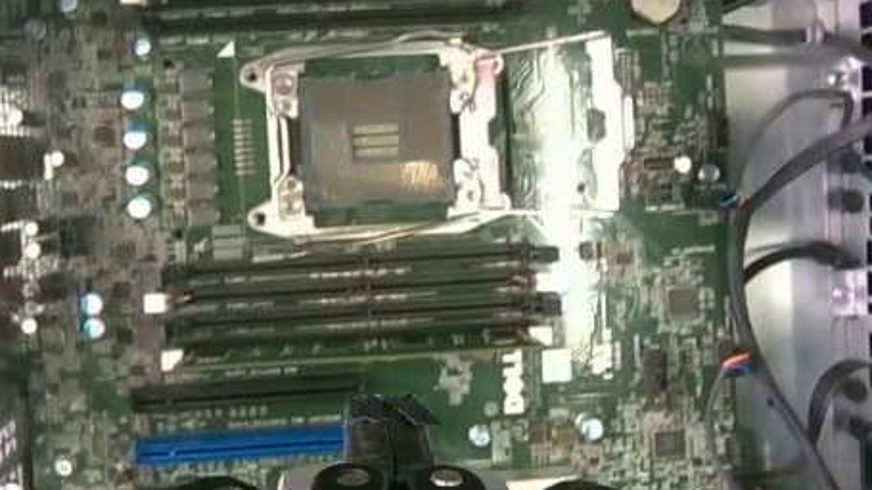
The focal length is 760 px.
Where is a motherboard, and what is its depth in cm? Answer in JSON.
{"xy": [602, 355], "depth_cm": 30.5}
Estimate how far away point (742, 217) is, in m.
0.293
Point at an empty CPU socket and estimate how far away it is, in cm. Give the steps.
Position in the image: (372, 144)
Endpoints: (265, 146), (492, 132)
Size in the image = √((492 - 265)² + (146 - 132)²) = 227 px
Real size ≈ 8.8 cm
Distance from the camera = focal length · real size / size in the image = 760 · 8.8 / 227 = 29.5 cm
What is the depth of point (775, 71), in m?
0.321
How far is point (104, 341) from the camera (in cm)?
29.3
